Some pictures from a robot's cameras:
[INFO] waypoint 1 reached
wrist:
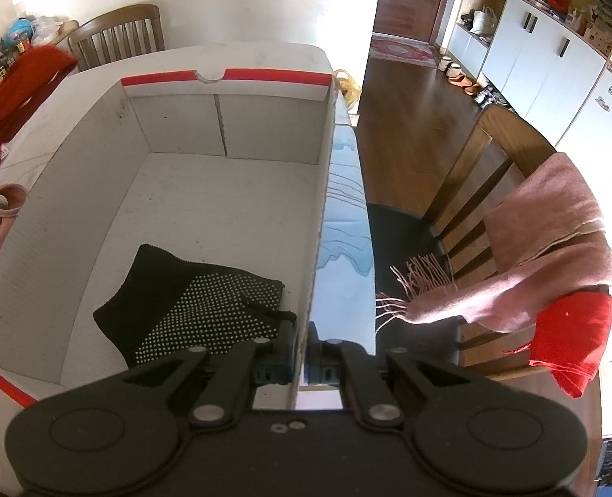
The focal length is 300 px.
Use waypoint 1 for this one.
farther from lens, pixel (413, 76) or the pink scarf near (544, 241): pixel (413, 76)
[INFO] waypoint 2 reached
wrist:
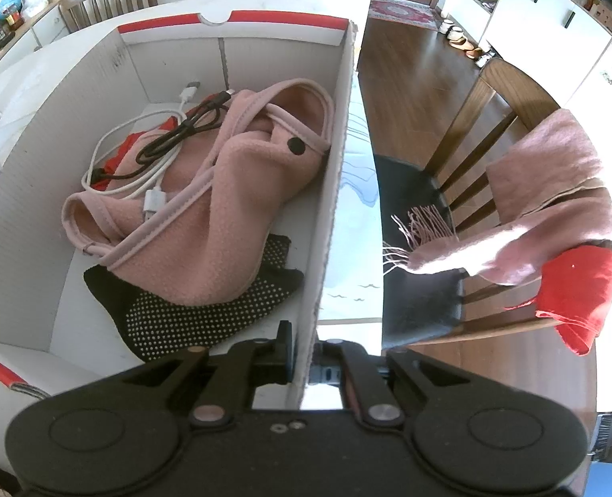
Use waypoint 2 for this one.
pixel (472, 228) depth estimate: 0.558 m
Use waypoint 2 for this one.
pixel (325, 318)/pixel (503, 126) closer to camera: pixel (325, 318)
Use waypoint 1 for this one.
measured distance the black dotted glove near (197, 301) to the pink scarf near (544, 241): 0.451 m
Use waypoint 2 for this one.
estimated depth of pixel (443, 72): 1.567 m
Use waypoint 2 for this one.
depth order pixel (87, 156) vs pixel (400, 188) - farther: pixel (400, 188)
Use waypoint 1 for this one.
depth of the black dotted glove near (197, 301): 0.206 m
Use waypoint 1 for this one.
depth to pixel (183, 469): 0.037 m
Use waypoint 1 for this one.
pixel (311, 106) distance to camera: 0.243 m
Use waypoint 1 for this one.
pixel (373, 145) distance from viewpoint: 1.439 m
